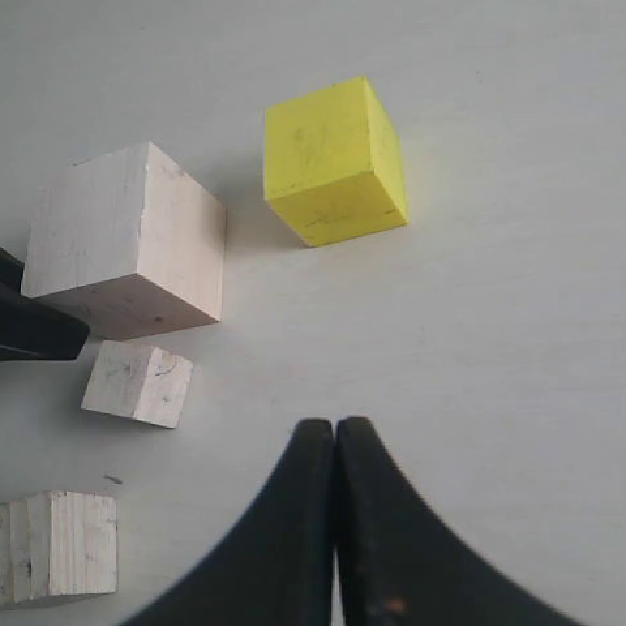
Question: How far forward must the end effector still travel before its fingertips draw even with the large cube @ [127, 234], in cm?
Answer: 22.3 centimeters.

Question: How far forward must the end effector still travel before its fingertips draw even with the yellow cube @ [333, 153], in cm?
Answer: 22.8 centimeters.

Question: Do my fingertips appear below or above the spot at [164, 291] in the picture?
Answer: Below.

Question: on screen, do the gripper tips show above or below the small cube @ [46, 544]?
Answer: Above.

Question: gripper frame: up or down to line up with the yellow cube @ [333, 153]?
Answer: Up.

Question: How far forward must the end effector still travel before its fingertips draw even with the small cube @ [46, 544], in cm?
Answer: 15.8 centimeters.

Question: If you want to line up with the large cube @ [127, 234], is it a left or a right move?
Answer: Left.

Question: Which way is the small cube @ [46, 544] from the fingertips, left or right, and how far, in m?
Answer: 0.138 meters left.

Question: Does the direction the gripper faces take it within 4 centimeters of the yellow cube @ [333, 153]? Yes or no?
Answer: Yes.

